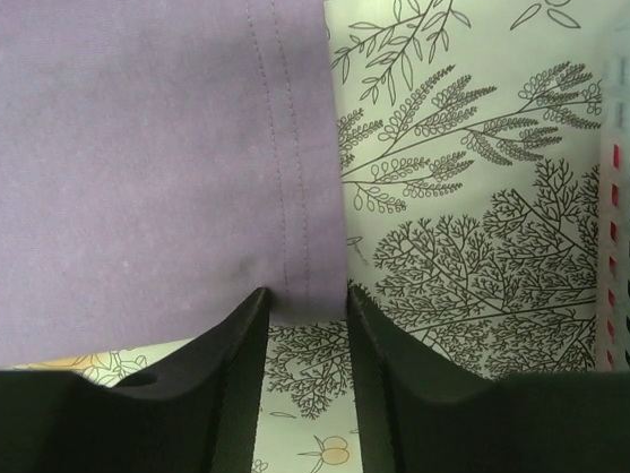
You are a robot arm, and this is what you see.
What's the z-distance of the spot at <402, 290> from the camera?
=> It's 151 millimetres away.
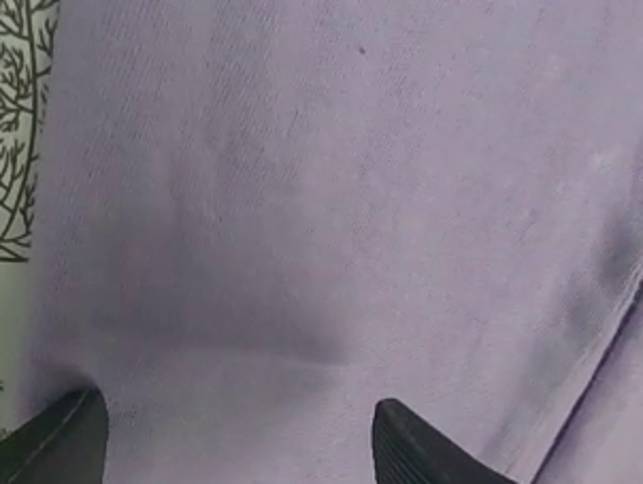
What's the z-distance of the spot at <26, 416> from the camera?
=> It's 142 millimetres away.
